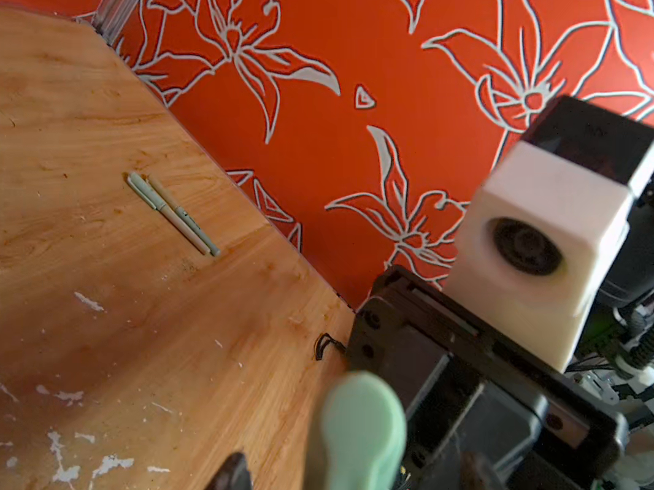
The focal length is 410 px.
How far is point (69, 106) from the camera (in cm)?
54.7
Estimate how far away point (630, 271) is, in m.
0.177
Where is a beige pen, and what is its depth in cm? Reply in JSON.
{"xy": [155, 200], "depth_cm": 54.2}
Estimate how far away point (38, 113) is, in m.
0.499
